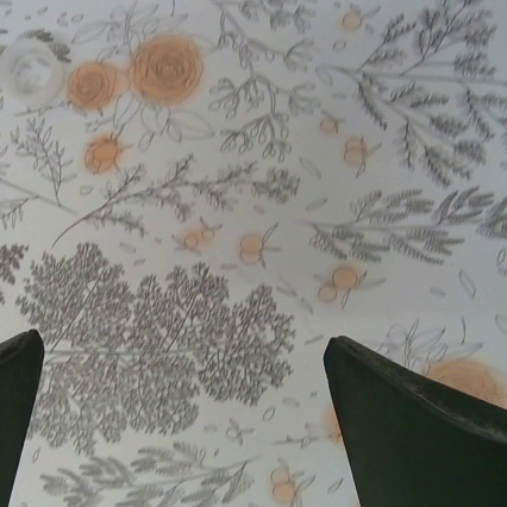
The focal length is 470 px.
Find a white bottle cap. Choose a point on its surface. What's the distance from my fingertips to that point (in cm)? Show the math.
Where the fingertips would meet: pixel (182, 344), depth: about 14.9 cm
White bottle cap: pixel (31, 72), depth: about 25.8 cm
Forward = object depth - fingertip depth = 25.8 - 14.9 = 10.9 cm
Right of the fingertips: about -8.5 cm
Down from the fingertips: about -13.7 cm
Total distance = sqrt(forward^2 + right^2 + down^2) = sqrt(10.9^2 + (-8.5)^2 + (-13.7)^2) = 19.5 cm
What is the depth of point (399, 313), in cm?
22.2
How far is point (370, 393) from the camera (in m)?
0.113
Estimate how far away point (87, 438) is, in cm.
24.0
